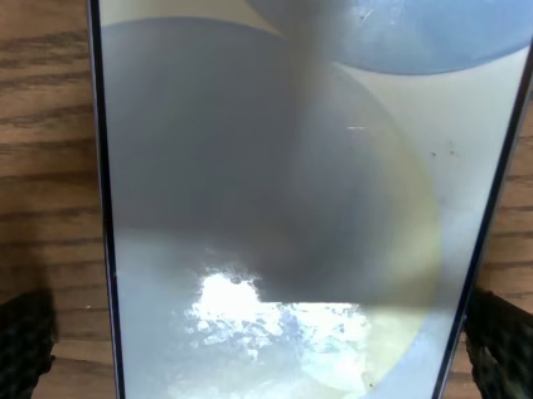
Prompt: In 3D, how far are the fingertips from the phone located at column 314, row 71 (cm)?
Response: 5.8 centimeters

